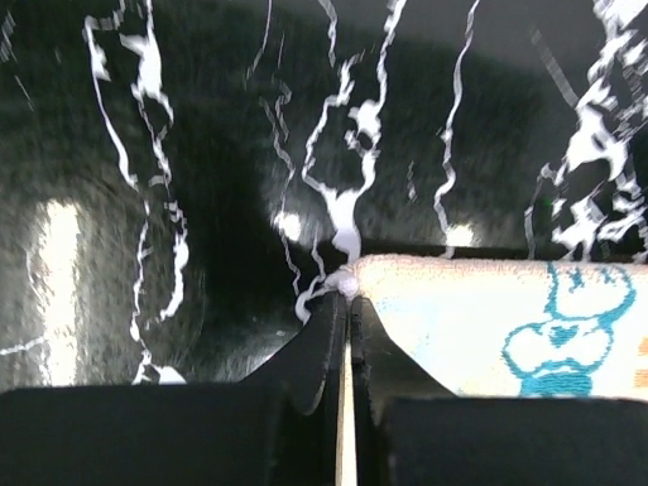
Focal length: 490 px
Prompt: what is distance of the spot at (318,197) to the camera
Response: 6.2 in

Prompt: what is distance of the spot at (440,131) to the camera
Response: 6.4 in

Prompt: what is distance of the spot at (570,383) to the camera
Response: 7.3 in

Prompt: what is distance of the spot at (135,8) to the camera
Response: 5.3 in

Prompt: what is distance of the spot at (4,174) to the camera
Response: 5.3 in

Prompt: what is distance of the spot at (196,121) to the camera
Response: 5.7 in

